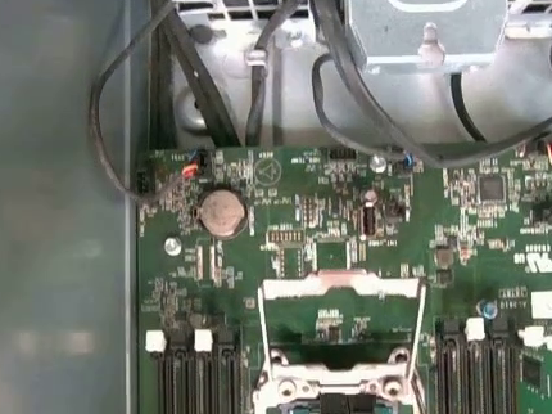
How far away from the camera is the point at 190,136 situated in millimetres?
256

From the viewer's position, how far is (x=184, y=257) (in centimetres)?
23.6

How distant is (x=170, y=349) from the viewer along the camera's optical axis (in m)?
0.225

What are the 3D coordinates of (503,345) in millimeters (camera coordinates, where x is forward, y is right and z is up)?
(214, 100, -60)

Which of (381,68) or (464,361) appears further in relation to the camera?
(464,361)

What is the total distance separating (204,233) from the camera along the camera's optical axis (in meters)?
0.236

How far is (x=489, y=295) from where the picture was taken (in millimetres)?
222

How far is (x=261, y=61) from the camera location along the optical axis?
9.81 inches

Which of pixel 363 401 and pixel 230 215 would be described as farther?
pixel 230 215

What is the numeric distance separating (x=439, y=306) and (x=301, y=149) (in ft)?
0.311

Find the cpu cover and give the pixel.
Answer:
(345, 284)

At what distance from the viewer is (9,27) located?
0.151 m

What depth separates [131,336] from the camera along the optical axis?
0.753 feet

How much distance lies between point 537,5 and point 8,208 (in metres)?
0.230

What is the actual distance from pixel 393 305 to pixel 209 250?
8.7 cm

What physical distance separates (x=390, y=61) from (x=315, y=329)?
0.413 feet

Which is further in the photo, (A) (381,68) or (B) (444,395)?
(B) (444,395)

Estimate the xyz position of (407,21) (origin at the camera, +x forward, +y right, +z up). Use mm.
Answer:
(152, 40, 56)
